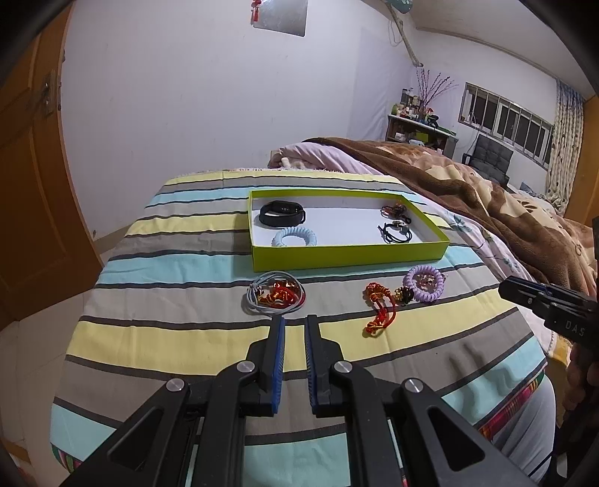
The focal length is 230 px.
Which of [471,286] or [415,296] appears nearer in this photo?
[415,296]

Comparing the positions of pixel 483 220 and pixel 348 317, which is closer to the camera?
pixel 348 317

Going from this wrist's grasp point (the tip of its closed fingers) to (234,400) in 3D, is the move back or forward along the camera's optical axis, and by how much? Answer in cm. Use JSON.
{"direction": "back", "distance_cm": 7.1}

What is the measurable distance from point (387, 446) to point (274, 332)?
0.070 metres

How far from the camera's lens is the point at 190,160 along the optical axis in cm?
113.2

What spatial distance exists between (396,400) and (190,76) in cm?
140.4

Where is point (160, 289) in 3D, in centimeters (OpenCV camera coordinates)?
(-14.8, 3.0, 21.6)

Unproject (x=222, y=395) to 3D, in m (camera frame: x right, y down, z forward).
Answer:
(-0.023, 0.042, 0.061)

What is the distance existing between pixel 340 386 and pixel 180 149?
1.361 metres

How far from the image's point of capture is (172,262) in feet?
0.817

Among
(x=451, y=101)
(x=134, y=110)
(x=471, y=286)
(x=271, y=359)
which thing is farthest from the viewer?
(x=451, y=101)

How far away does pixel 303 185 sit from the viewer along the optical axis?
0.454 m

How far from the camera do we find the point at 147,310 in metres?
0.194

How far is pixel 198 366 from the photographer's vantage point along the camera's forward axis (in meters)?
0.162

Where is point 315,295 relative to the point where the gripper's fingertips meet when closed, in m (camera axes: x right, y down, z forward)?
(0.019, 0.000, 0.104)

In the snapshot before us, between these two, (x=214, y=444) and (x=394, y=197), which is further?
(x=394, y=197)

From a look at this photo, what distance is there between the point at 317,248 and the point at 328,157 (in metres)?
0.573

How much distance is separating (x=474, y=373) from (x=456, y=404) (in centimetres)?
4.5

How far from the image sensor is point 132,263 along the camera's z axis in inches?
9.39

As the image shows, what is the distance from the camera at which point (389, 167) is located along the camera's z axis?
0.721 m

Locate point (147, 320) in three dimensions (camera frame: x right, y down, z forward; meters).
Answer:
(-0.146, 0.057, 0.185)

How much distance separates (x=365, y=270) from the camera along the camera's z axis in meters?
0.271

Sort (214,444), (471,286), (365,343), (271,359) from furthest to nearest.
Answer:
(471,286)
(365,343)
(271,359)
(214,444)

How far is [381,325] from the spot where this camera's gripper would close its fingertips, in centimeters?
11.0

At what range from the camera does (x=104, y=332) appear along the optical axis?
0.534 feet

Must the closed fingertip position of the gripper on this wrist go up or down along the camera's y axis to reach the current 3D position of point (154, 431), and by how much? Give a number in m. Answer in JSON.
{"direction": "down", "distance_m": 0.016}

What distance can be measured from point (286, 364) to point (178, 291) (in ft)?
0.442
